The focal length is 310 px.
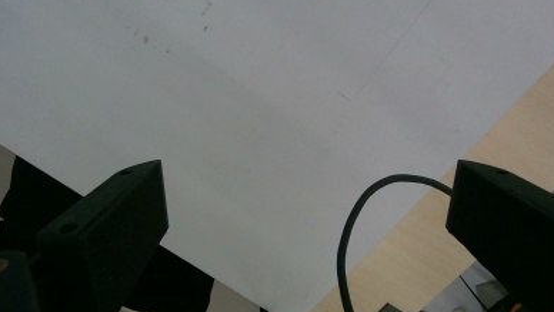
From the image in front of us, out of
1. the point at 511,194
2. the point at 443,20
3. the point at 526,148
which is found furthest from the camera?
the point at 526,148

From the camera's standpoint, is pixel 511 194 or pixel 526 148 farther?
pixel 526 148

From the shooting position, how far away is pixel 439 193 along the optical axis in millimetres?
342

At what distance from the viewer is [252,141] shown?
31.6cm

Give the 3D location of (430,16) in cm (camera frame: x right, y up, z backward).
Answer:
(13.7, 12.5, -27.5)

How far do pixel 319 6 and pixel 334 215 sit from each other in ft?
0.69

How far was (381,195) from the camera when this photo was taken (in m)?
0.33

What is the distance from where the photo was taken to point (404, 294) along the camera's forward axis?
384mm

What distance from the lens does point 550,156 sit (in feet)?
1.06

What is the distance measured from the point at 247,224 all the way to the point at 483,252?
10.98 inches

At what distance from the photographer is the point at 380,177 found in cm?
32.2

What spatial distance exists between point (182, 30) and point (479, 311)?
155.8 centimetres

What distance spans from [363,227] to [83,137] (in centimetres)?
31.4

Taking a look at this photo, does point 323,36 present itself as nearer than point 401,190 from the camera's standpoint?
Yes

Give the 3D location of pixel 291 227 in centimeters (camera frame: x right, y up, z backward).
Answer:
(1.7, -7.9, -34.4)

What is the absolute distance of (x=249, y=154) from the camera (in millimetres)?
320

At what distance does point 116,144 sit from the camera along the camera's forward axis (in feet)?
1.06
